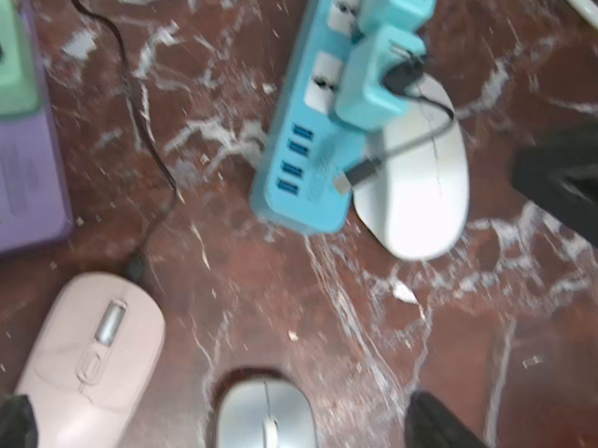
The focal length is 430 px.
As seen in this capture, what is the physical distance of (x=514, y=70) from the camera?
35.0 centimetres

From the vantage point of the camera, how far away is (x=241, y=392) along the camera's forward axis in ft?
0.813

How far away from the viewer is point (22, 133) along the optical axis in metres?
0.194

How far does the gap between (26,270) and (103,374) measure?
0.072m

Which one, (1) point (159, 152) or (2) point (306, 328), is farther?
(2) point (306, 328)

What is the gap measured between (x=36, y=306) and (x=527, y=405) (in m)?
0.312

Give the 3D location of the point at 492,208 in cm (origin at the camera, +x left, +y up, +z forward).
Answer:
(-12.9, 1.3, 33.4)

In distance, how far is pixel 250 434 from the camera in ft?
0.792

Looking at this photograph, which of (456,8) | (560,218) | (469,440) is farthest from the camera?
(456,8)

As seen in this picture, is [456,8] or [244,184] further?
[456,8]

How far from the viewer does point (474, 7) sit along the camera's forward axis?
1.120ft

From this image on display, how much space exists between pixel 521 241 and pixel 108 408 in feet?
0.937

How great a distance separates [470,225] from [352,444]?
15.4 centimetres

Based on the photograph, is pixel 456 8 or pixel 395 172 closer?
pixel 395 172

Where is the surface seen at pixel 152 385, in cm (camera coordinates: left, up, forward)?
(8.3, -8.4, 24.3)

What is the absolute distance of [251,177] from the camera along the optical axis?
0.270 m

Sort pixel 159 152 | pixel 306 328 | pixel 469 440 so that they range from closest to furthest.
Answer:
pixel 469 440 → pixel 159 152 → pixel 306 328

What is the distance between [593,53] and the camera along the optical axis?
37.9 centimetres

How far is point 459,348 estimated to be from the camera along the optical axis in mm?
316

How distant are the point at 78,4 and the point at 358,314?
0.249 m

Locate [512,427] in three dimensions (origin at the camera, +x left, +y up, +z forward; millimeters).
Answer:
(-130, -119, 325)

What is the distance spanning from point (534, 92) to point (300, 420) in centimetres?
27.9

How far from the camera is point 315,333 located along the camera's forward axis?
0.919 feet
